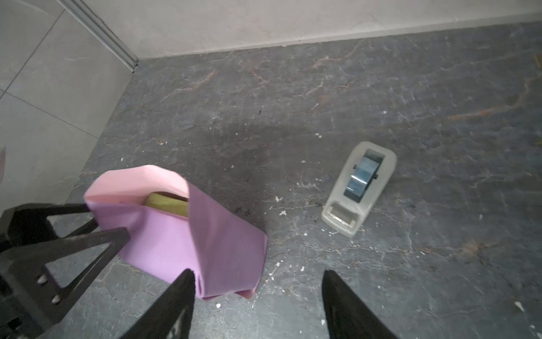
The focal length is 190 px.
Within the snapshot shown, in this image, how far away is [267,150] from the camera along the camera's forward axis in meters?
0.36

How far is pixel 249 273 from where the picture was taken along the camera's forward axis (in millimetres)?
252

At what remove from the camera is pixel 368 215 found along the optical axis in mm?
271

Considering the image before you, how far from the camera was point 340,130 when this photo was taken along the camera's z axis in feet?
1.08

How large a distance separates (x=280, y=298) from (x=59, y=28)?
834 mm

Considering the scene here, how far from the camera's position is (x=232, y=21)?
462mm

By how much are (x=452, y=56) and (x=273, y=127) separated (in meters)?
0.31

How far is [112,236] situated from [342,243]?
27.9 cm

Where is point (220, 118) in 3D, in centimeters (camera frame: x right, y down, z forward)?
(-8.9, -10.9, 43.1)

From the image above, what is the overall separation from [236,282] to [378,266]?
0.18 meters

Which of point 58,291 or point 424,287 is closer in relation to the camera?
point 58,291

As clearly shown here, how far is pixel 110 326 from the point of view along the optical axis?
0.35 meters

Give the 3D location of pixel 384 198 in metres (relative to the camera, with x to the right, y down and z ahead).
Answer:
(0.180, 0.039, 0.271)

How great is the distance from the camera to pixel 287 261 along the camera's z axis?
0.29 meters

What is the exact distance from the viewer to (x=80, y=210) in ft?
0.75

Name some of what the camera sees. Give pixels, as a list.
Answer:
- small grey-white see-through tape holder (359, 188)

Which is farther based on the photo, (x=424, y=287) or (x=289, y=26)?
(x=289, y=26)
